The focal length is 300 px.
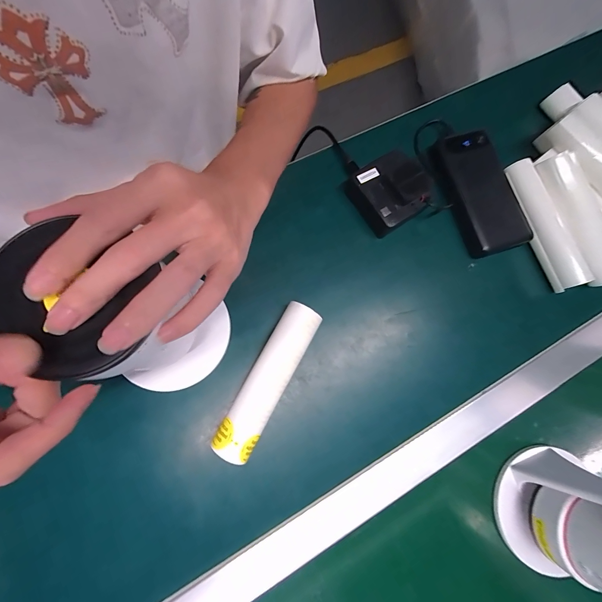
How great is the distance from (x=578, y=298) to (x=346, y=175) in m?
0.303

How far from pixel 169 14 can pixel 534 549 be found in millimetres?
533

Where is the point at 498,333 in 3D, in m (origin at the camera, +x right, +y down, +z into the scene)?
(0.224, 0.037, 0.343)

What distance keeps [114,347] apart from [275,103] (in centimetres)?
26.0

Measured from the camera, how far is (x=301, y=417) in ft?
1.032

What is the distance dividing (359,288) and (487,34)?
3.077 feet

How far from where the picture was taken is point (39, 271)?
13.8 cm

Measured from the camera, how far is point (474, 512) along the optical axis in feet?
2.278

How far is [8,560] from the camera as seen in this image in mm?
293

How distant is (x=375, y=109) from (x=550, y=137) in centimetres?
134.8

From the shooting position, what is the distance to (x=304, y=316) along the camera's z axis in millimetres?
300

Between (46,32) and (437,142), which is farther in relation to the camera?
(437,142)

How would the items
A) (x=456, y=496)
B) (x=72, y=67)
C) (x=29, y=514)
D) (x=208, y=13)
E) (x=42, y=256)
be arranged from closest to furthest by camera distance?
(x=42, y=256) → (x=72, y=67) → (x=208, y=13) → (x=29, y=514) → (x=456, y=496)

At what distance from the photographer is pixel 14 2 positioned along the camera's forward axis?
0.463ft

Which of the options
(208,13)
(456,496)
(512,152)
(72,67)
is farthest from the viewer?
(456,496)

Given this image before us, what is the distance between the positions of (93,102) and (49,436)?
0.209 m

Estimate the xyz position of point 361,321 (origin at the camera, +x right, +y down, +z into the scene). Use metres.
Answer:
(0.068, 0.023, 0.338)

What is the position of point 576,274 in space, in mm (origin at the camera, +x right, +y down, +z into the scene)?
(283, -27, 312)

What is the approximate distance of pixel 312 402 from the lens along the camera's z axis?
1.046 feet

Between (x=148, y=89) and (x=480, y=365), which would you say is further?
(x=480, y=365)

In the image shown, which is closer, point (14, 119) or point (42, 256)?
point (42, 256)

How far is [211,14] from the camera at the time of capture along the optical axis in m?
0.210

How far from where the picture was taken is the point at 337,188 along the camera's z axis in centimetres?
36.9
